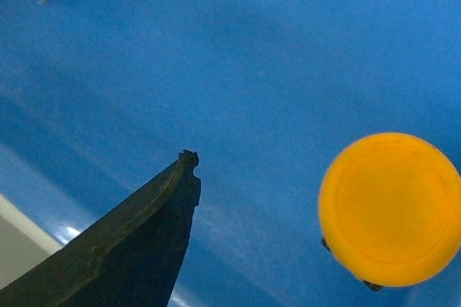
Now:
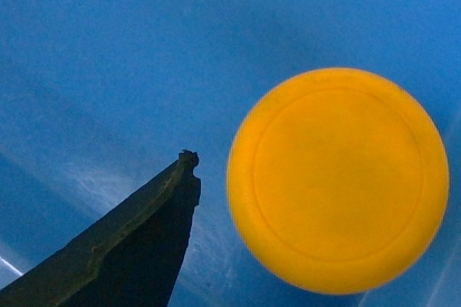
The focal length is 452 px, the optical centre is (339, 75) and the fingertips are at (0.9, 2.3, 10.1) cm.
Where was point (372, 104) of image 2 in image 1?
[414, 159]
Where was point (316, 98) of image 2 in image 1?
[377, 155]
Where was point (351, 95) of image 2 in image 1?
[399, 152]
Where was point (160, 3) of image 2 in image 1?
[239, 67]
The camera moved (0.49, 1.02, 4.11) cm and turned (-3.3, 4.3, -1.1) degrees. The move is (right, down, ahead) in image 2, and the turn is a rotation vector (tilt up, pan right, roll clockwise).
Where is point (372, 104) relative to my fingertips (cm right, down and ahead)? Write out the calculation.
Match in image 1: (414, 159)
Lens distortion: small
With the camera's turn undone = (414, 159) rotated by (3.3, -4.3, 1.1) degrees = (378, 133)
Disparity in y = 133 − 104 = 29 px
Pixels from centre = 133 − 75 = 58 px
Depth = (focal length × move down − pixels from centre × move ahead) / disparity = (452 × 1.02 − 58 × 4.11) / 29 = (461.04 − 238.38) / 29 = 222.66 / 29 = 7.7 cm
Right of the camera = (x − centre x) × depth / focal length = (372 − 339) × 7.7 / 452 = 0.6 cm
Down from the camera = (y − centre y) × depth / focal length = (104 − 75) × 7.7 / 452 = 0.5 cm
Offset = (right, down, depth) − fingertips = (0.6, 0.5, 7.7) − (0.9, 2.3, 10.1) = (-0.3, -1.8, -2.4) cm
Between the fingers? no
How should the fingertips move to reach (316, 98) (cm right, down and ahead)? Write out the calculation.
Match in image 1: (377, 155)
Lens distortion: small
With the camera's turn undone = (377, 155) rotated by (3.3, -4.3, 1.1) degrees = (342, 129)
Disparity in y = 129 − 98 = 31 px
Pixels from centre = 129 − 75 = 54 px
Depth = (focal length × move down − pixels from centre × move ahead) / disparity = (452 × 1.02 − 54 × 4.11) / 31 = (461.04 − 221.94) / 31 = 239.1 / 31 = 7.7 cm
Right of the camera = (x − centre x) × depth / focal length = (316 − 339) × 7.7 / 452 = -0.4 cm
Down from the camera = (y − centre y) × depth / focal length = (98 − 75) × 7.7 / 452 = 0.4 cm
Offset = (right, down, depth) − fingertips = (-0.4, 0.4, 7.7) − (0.9, 2.3, 10.1) = (-1.3, -1.9, -2.4) cm
Between the fingers? no
